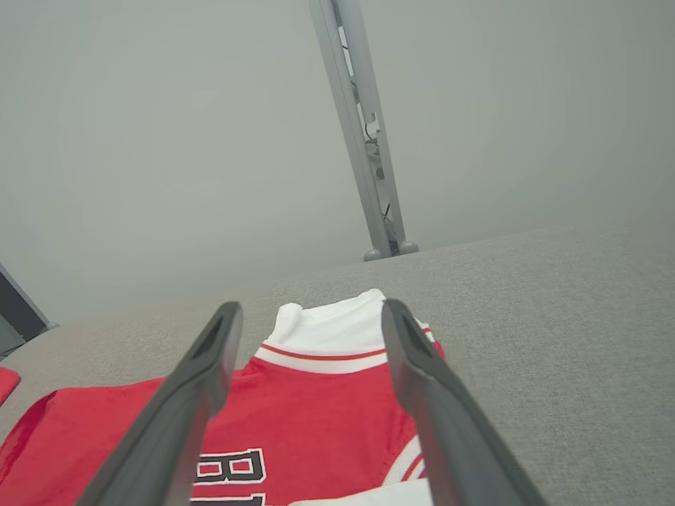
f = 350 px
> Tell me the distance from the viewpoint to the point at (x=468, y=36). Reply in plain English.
The camera's distance to the point at (x=468, y=36) comes out to 55.3 centimeters.
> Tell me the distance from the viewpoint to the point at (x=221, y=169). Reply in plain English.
The camera's distance to the point at (x=221, y=169) comes out to 67.2 centimeters.
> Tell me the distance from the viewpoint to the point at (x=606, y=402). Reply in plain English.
The camera's distance to the point at (x=606, y=402) comes out to 20.5 centimeters.
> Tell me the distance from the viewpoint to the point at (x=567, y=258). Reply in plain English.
The camera's distance to the point at (x=567, y=258) comes out to 34.3 centimeters.
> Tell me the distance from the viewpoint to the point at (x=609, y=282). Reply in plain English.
The camera's distance to the point at (x=609, y=282) comes out to 29.5 centimeters.
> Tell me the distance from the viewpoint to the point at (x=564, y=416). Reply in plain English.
The camera's distance to the point at (x=564, y=416) comes out to 20.3 centimeters.
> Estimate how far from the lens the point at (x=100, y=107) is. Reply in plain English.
The image puts the point at (x=100, y=107) at a depth of 63.2 centimeters.
